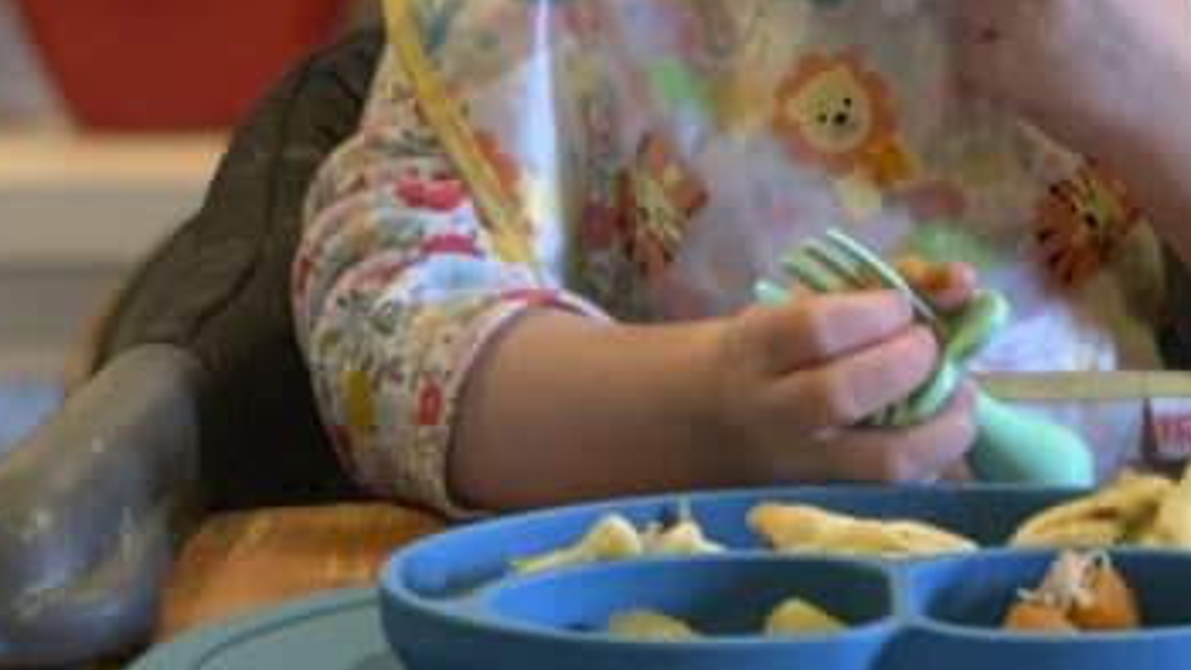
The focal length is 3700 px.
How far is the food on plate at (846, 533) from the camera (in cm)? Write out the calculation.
Edges: (749, 525), (971, 540)
True size ≈ 5.0 cm
Apparent size = √((971 − 749)² + (540 − 525)²) = 223 px
Distance from the camera = focal length × true size / apparent size = 3700 × 5.0 / 223 = 83.0 cm
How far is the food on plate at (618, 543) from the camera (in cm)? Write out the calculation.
Edges: (514, 569), (723, 547)
True size ≈ 4.7 cm
Apparent size = √((723 − 514)² + (569 − 547)²) = 210 px
Distance from the camera = focal length × true size / apparent size = 3700 × 4.7 / 210 = 82.8 cm
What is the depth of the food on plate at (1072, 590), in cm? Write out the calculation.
Edges: (1002, 619), (1140, 618)
True size ≈ 2.8 cm
Apparent size = √((1140 − 1002)² + (619 − 618)²) = 138 px
Distance from the camera = focal length × true size / apparent size = 3700 × 2.8 / 138 = 75.1 cm
